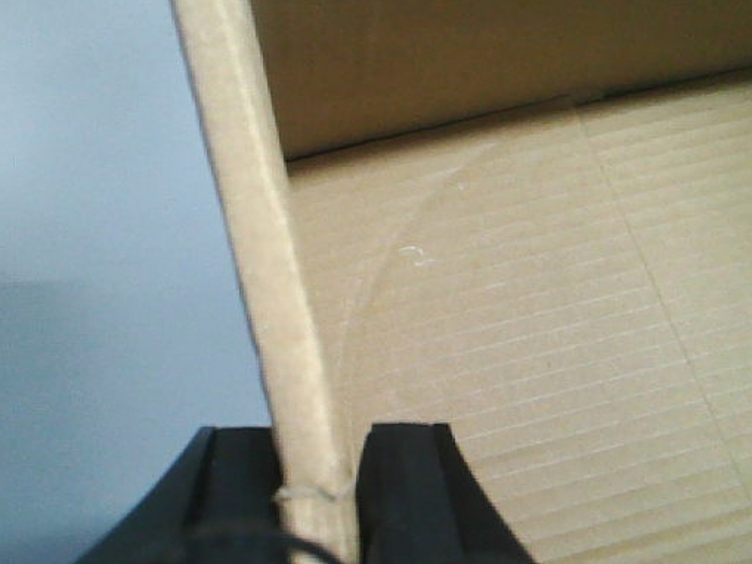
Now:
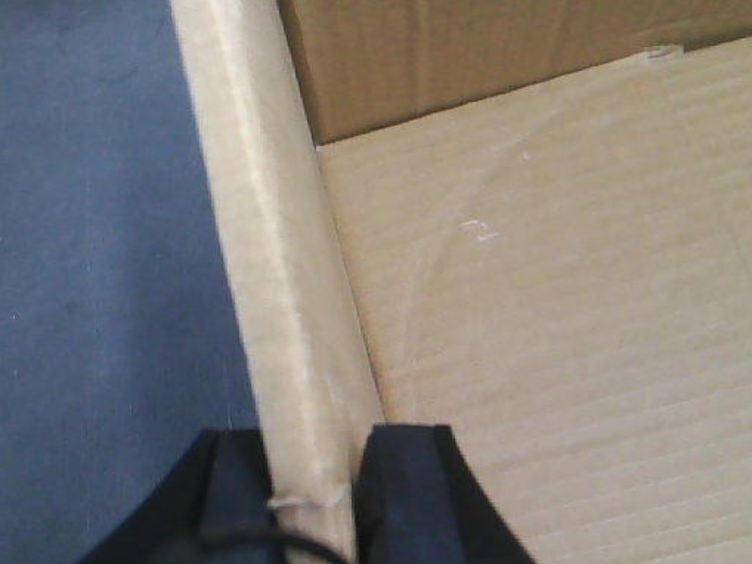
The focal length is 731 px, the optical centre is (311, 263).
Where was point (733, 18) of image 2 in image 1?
[650, 67]
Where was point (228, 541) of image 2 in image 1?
on the gripper
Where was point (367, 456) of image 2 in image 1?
on the gripper
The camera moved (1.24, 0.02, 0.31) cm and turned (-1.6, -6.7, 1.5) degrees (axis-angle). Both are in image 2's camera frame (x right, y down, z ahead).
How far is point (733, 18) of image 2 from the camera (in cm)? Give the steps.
Same point in image 1: (650, 67)
Lens distortion: small
Corrected for the turn = (650, 67) rotated by (1.6, 6.7, -1.5) degrees = (758, 21)
Disparity in x = 758 - 733 = 25 px
Pixels from centre = 758 - 311 = 447 px
Depth = (focal length * move right - pixels from centre * move ahead) / disparity = (731 * 1.24 - 447 * 0.31) / 25 = (906.44 - 138.57) / 25 = 767.87 / 25 = 30.7 cm
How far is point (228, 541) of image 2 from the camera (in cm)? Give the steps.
Same point in image 1: it moves with the camera, so can't triangulate
Estimated depth ≈ 8.2 cm
